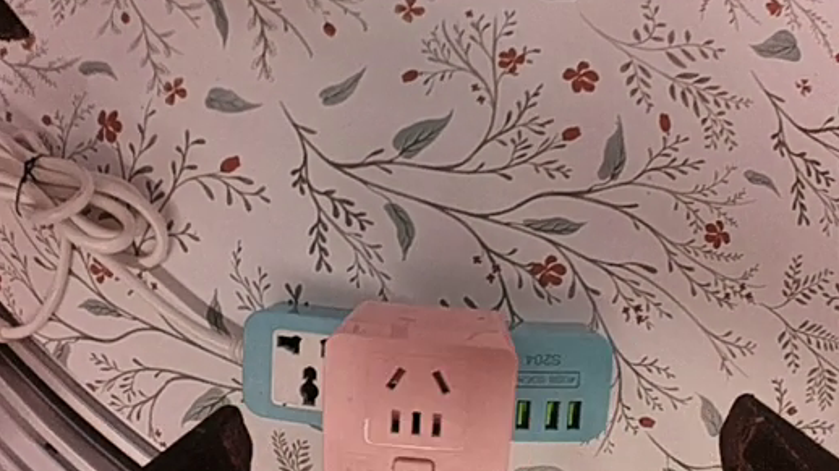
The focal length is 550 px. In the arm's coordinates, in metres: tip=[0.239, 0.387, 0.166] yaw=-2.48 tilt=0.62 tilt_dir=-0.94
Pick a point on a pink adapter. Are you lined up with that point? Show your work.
Pink adapter: pixel (420, 377)
Spot straight below the gripper: (478, 371)
Offset right in the image ≈ -0.017 m
Offset up in the image ≈ -0.002 m
Image right, in the arm's axes = (cos(yaw), sin(yaw)) = (cos(-2.48), sin(-2.48)) = (-0.789, -0.614)
Image up, in the arm's axes = (-sin(yaw), cos(yaw)) = (0.614, -0.789)
Move = offset right * image right + offset up * image up = -0.017 * (-0.789, -0.614) + (-0.002) * (0.614, -0.789) = (0.012, 0.012) m
Goal = tip + move = (0.239, 0.387) + (0.012, 0.012) = (0.251, 0.399) m
Distance to move = sqrt(0.012^2 + 0.012^2) = 0.017 m
Lined up (within 0.02 m)? 0.017 < 0.02, so yes
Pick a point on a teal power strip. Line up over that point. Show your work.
Teal power strip: pixel (564, 386)
Spot straight below the gripper: (478, 371)
Offset right in the image ≈ 0.037 m
Offset up in the image ≈ -0.021 m
Image right, in the arm's axes = (cos(yaw), sin(yaw)) = (cos(-2.48), sin(-2.48)) = (-0.789, -0.614)
Image up, in the arm's axes = (-sin(yaw), cos(yaw)) = (0.614, -0.789)
Move = offset right * image right + offset up * image up = 0.037 * (-0.789, -0.614) + (-0.021) * (0.614, -0.789) = (-0.042, -0.006) m
Goal = tip + move = (0.239, 0.387) + (-0.042, -0.006) = (0.197, 0.381) m
Distance to move = sqrt((-0.042)^2 + (-0.006)^2) = 0.042 m
Lined up before moving (within 0.02 m)? 0.042 >= 0.02, so no
